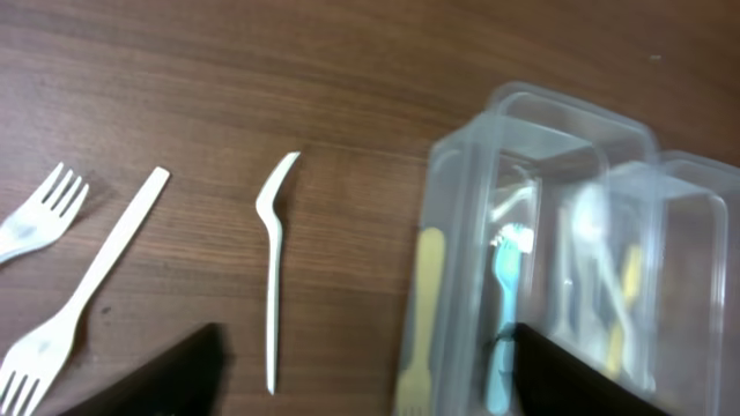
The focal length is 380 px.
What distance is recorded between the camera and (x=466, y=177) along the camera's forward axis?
240mm

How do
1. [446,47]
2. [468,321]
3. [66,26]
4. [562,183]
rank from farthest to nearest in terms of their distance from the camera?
[562,183] > [446,47] > [66,26] > [468,321]

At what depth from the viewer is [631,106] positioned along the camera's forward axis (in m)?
0.387

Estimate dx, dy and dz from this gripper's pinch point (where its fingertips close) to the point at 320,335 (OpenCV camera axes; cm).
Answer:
(-3.6, 5.9, 18.0)

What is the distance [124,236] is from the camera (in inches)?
9.40

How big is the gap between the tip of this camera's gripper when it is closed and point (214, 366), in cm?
4.0

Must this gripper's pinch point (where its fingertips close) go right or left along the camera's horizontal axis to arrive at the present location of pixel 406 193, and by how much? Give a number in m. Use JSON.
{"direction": "right", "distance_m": 0.030}

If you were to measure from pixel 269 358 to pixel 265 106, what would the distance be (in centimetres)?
18.0

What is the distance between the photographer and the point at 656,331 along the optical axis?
0.378 m

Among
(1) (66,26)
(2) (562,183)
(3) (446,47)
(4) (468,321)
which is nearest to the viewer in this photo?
(4) (468,321)

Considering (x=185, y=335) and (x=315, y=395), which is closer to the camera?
(x=185, y=335)

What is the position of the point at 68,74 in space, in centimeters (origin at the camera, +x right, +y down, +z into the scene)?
(-19.3, -8.6, 23.7)

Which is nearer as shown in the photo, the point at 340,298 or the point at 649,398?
the point at 340,298

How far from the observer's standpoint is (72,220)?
231mm

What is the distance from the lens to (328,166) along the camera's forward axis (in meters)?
0.285

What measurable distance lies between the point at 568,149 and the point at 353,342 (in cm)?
23.0

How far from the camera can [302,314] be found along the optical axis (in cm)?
27.2

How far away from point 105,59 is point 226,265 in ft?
0.513

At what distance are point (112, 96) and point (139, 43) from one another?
41 millimetres

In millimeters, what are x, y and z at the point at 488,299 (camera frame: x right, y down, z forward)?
(101, 78, 320)

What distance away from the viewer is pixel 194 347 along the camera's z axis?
0.085 meters

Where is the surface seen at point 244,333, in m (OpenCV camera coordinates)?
(-0.088, 0.086, 0.259)

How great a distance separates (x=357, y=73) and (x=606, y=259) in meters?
0.288

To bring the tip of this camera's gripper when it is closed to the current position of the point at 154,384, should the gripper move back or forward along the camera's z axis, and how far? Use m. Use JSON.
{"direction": "back", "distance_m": 0.025}

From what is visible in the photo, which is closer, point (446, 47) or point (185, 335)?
point (185, 335)

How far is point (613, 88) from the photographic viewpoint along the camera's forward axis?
380 mm

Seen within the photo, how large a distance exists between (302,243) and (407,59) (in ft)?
0.568
